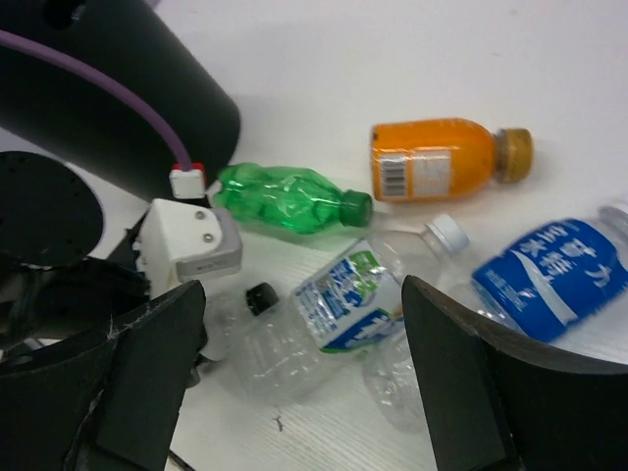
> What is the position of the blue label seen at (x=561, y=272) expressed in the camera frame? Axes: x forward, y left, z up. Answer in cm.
(21.8, -14.0, -1.9)
